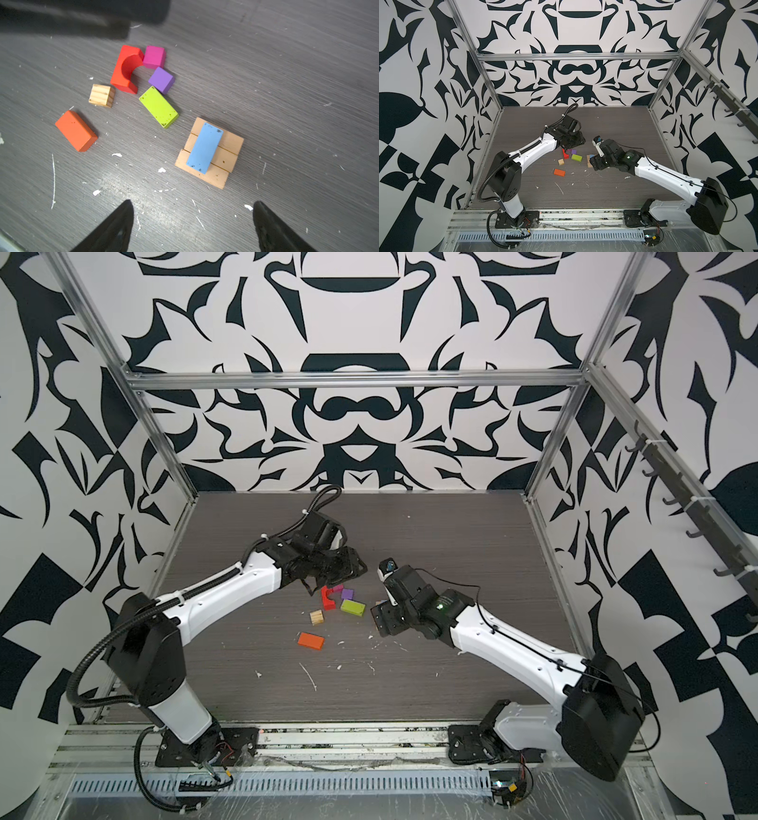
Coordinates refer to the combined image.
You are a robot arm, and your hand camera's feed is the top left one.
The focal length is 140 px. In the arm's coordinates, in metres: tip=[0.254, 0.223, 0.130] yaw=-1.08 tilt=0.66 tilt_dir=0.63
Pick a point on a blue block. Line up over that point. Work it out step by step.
Blue block: at (204, 148)
Where the gripper would land: (200, 179)
Gap right in the image ≈ 0.006 m
Gap up in the image ≈ 0.040 m
Image right, in the arm's axes = (cos(yaw), sin(yaw)) = (cos(-1.08), sin(-1.08)) = (0.471, -0.882)
Image up, in the arm's axes = (-sin(yaw), cos(yaw)) = (0.882, 0.471)
Move = gap right × image right + gap up × image up = 0.006 × (0.471, -0.882) + 0.040 × (0.882, 0.471) = (0.038, 0.014) m
Goal = tip + move = (0.254, 0.223) + (0.038, 0.014) = (0.292, 0.237) m
Distance to move = √(0.038² + 0.014²) = 0.040 m
Lined up to begin with (within 0.02 m)? 0.040 ≥ 0.02, so no
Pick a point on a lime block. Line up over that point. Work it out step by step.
Lime block: at (159, 106)
Where the gripper would land: (200, 179)
Gap right in the image ≈ -0.061 m
Gap up in the image ≈ 0.100 m
Image right, in the arm's axes = (cos(yaw), sin(yaw)) = (cos(-1.08), sin(-1.08)) = (0.471, -0.882)
Image up, in the arm's axes = (-sin(yaw), cos(yaw)) = (0.882, 0.471)
Move = gap right × image right + gap up × image up = -0.061 × (0.471, -0.882) + 0.100 × (0.882, 0.471) = (0.059, 0.101) m
Goal = tip + move = (0.254, 0.223) + (0.059, 0.101) = (0.313, 0.324) m
Distance to move = √(0.059² + 0.101²) = 0.117 m
Lined up to begin with (within 0.02 m)? 0.117 ≥ 0.02, so no
